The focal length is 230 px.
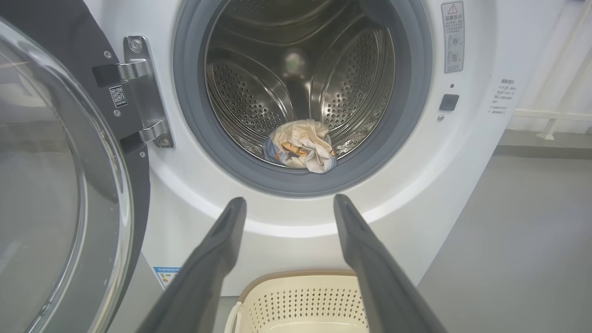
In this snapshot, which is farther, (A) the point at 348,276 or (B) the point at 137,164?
(A) the point at 348,276

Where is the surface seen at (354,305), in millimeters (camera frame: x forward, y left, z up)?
(493, -131, -282)

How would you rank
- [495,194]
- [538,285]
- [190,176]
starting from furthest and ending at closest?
[495,194], [538,285], [190,176]

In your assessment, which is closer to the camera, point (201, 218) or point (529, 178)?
point (201, 218)

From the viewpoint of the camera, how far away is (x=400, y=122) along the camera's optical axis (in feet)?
1.08

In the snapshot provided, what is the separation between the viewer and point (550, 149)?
1188 millimetres

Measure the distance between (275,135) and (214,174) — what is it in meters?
0.14

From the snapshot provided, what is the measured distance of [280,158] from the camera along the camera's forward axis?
44.5 centimetres

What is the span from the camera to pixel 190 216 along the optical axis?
0.41 meters

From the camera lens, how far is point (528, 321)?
1.620 ft

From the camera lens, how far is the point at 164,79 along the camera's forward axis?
0.989 ft

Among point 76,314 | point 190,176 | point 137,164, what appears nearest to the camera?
point 76,314

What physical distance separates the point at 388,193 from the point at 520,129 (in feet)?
5.26

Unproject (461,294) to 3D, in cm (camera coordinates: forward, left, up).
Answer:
(55.2, -41.6, -29.5)

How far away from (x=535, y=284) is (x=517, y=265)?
60 mm

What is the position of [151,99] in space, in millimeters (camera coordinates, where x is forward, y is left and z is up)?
(305, 193, 103)

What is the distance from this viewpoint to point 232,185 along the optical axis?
393 millimetres

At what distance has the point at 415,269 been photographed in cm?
50.7

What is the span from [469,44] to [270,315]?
0.59 m

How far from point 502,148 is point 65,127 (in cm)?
167.9

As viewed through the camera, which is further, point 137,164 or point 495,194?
point 495,194

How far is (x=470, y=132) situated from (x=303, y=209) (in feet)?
0.94

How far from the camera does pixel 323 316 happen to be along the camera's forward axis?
0.51m
